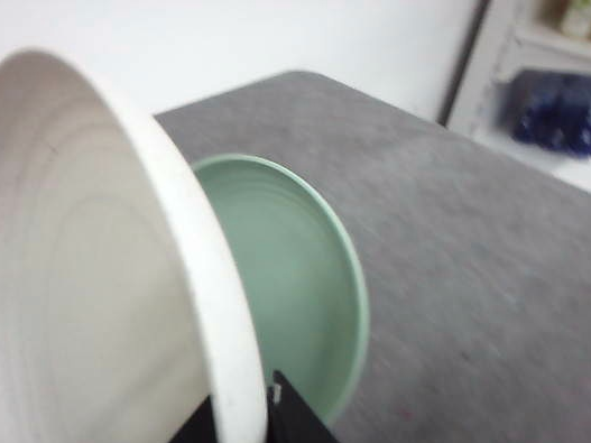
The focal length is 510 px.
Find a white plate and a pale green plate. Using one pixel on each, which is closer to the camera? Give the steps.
White plate: pixel (104, 316), depth ≈ 17.7 cm
Pale green plate: pixel (291, 246), depth ≈ 33.6 cm
Depths: 17.7 < 33.6
Closer: white plate
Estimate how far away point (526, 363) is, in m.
0.457
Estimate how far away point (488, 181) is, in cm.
68.4
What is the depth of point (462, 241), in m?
0.583
